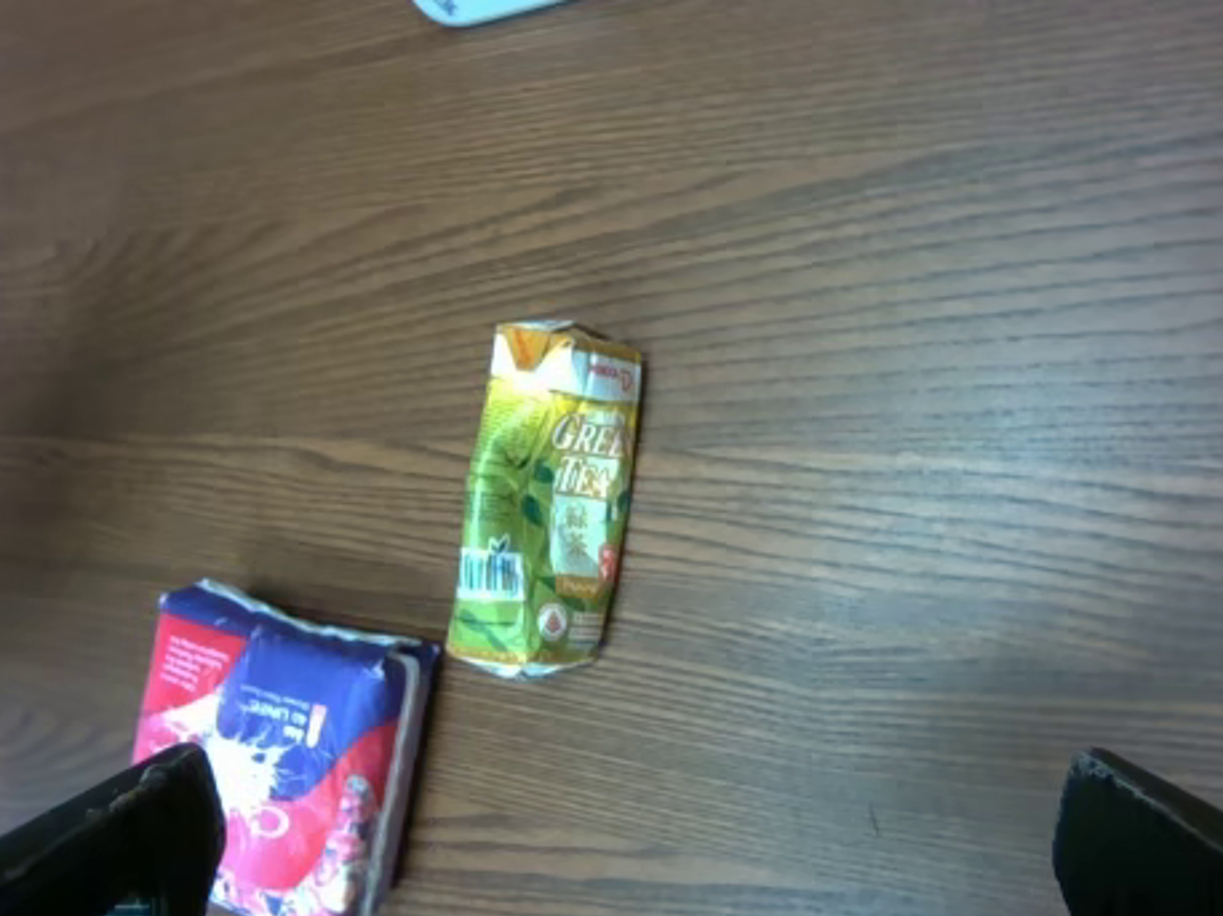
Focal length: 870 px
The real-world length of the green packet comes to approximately 13.2 centimeters.
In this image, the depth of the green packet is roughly 33.6 centimeters.
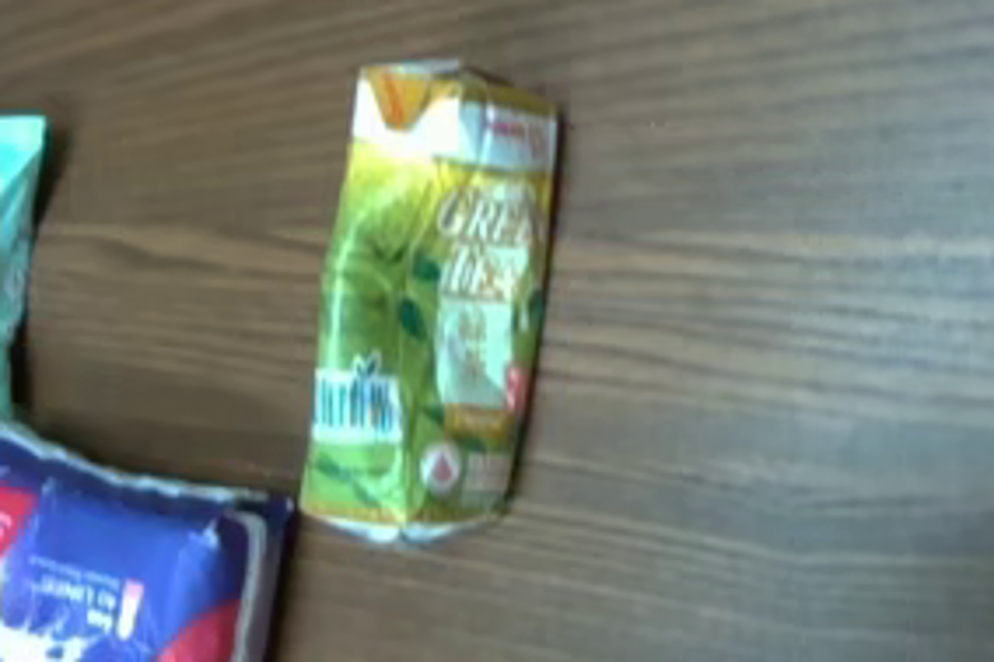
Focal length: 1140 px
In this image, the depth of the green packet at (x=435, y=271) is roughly 33.2 centimeters.
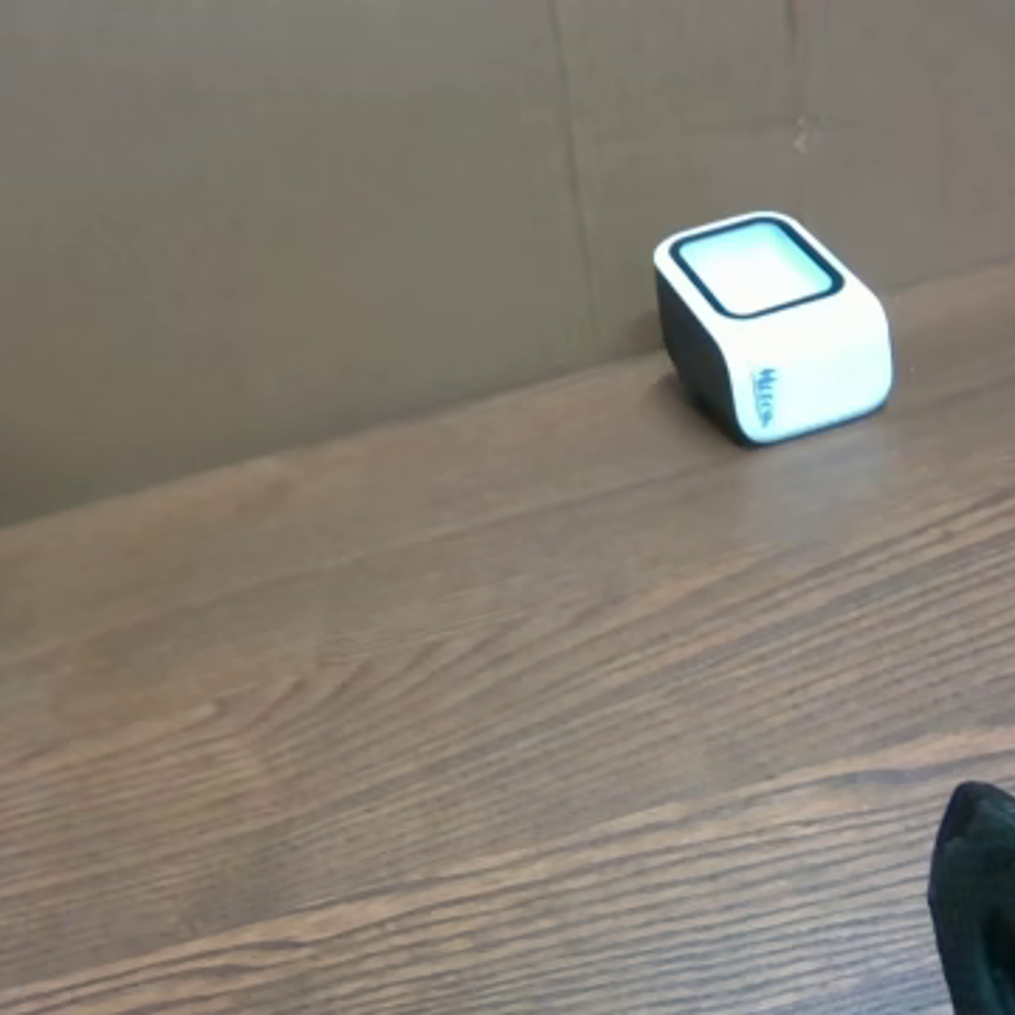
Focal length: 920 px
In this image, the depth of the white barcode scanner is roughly 47.7 centimeters.
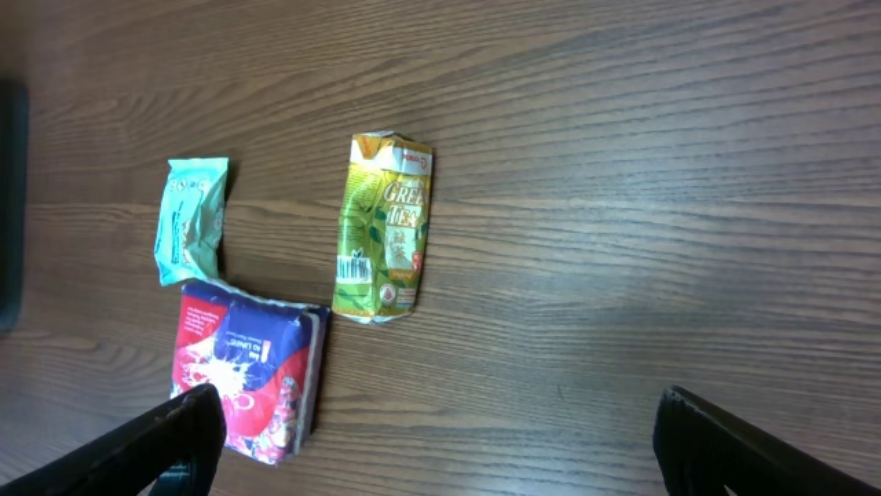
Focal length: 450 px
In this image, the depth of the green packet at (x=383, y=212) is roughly 32.4 centimeters.
